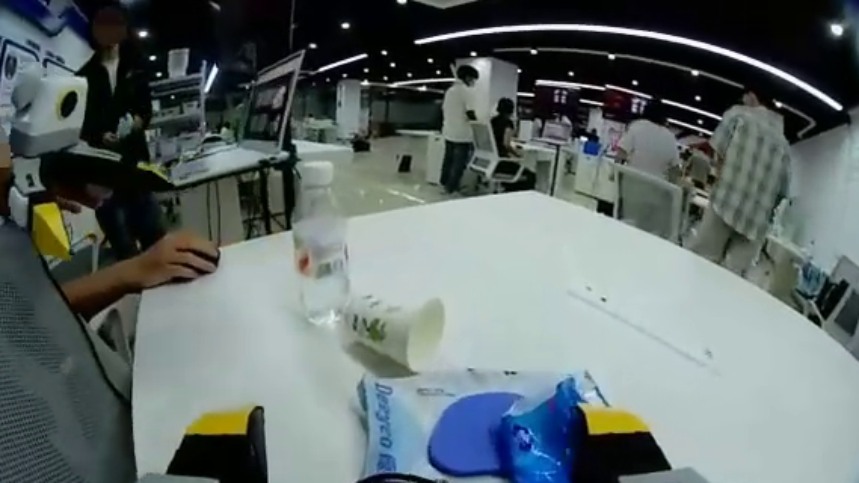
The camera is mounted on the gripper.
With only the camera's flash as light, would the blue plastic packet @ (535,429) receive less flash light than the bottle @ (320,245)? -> no
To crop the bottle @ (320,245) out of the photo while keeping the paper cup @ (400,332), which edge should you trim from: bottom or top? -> top
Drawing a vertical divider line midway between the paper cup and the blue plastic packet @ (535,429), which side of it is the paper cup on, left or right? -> left
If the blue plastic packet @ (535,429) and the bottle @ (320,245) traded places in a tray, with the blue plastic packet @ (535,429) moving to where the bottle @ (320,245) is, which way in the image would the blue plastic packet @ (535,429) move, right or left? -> left
